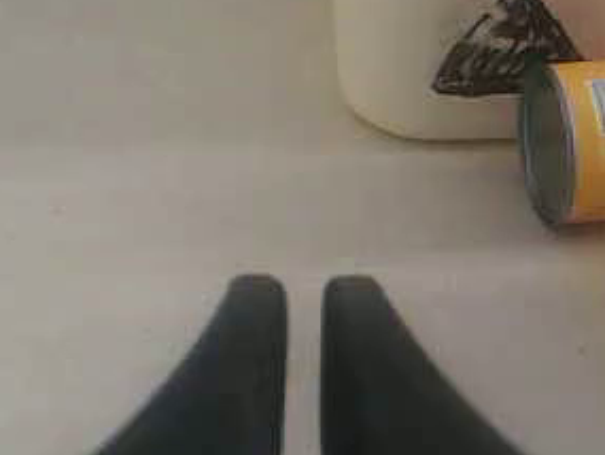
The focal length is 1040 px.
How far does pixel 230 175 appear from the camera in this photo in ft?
1.60

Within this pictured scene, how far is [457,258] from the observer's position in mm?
436

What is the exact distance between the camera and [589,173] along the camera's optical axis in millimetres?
404

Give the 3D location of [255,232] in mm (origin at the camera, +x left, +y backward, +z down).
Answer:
(20, -452, 2)

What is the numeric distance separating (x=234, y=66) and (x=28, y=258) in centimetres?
17.9

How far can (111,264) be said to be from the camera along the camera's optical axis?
17.22 inches

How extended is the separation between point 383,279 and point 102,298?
0.367 ft

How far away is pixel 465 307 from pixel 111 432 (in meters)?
0.14

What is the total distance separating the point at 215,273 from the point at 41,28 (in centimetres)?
25.4

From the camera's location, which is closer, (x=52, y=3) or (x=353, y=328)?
(x=353, y=328)

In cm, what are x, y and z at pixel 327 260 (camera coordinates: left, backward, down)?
(-1.1, -43.6, 1.3)

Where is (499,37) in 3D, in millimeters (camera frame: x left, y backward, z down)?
(-88, -456, -84)

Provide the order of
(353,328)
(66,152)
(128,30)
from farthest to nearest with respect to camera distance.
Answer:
(128,30) → (66,152) → (353,328)

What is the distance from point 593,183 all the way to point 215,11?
0.30 m

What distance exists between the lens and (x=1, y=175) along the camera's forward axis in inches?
19.29

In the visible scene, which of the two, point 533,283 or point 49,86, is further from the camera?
point 49,86

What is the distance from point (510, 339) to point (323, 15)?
284 mm

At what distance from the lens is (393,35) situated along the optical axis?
463 millimetres

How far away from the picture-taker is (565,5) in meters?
0.45

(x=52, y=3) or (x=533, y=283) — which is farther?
(x=52, y=3)

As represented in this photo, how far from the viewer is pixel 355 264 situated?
0.43 m

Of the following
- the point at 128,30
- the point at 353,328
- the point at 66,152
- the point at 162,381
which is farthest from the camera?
the point at 128,30

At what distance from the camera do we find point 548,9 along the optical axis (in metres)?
0.45
